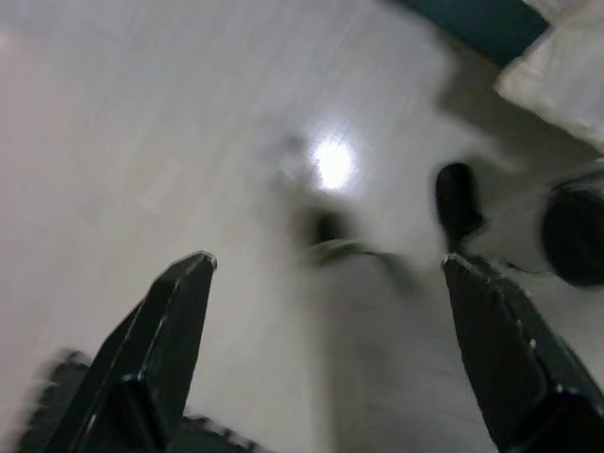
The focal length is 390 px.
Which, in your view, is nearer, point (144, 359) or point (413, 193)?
point (144, 359)

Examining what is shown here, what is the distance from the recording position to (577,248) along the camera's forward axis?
0.307 m

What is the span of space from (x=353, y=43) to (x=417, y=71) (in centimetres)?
11.0

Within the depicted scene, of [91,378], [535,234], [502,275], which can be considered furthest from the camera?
[535,234]

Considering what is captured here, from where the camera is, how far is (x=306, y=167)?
63.3cm

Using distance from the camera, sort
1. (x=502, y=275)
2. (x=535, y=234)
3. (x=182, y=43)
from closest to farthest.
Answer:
(x=502, y=275)
(x=535, y=234)
(x=182, y=43)

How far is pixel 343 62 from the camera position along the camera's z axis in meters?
0.594

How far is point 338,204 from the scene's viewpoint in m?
0.646

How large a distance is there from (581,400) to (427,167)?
0.604 m

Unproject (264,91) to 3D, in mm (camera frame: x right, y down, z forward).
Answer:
(-62, -210, 596)

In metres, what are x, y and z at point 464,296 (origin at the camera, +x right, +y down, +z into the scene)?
(0.041, 0.018, 0.098)

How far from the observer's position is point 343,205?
2.121 ft

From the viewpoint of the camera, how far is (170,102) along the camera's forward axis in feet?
1.925

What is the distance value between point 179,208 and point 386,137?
1.165ft

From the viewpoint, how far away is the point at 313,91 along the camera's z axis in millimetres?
597

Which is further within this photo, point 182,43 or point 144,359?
point 182,43

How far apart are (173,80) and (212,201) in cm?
19.3

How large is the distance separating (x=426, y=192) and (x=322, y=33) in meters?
0.300

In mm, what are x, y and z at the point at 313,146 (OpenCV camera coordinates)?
(14, -129, 623)

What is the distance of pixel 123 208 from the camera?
623 mm

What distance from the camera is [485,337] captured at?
3.35 inches

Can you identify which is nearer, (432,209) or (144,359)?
(144,359)

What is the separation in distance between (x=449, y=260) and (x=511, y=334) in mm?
36
